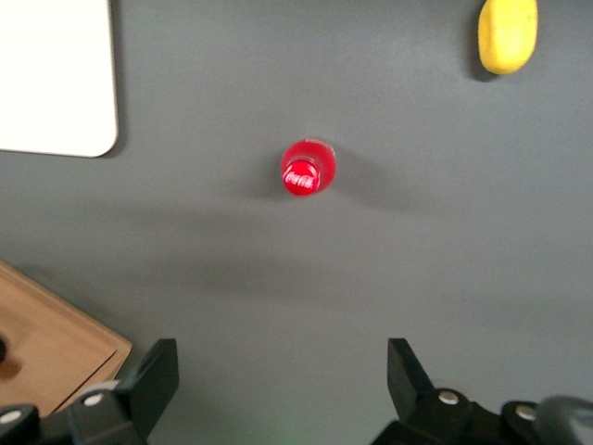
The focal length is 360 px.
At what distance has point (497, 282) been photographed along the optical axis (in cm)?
45.9

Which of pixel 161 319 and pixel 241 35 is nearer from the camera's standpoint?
pixel 241 35

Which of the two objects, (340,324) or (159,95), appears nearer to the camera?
(159,95)

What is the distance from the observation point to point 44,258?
0.498m

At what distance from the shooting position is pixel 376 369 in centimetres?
50.4

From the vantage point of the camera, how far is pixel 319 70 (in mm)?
409

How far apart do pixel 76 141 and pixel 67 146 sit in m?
0.016

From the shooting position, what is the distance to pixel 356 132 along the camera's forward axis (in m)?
0.424

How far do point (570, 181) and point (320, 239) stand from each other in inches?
12.09

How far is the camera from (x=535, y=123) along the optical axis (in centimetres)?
40.7

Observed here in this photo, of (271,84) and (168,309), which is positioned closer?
(271,84)

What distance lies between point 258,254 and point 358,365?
21.4 cm

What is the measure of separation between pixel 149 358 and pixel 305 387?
446mm

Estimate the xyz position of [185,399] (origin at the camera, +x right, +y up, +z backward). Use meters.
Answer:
(-0.176, -0.269, -0.542)

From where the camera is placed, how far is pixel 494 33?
1.147ft

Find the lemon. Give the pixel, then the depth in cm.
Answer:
[507,35], 34.5 cm

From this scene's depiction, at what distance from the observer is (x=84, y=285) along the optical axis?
1.654 ft

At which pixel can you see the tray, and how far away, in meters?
(57, 80), 0.430 meters

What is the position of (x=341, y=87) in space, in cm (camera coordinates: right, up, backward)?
(4.7, 15.7, -41.2)
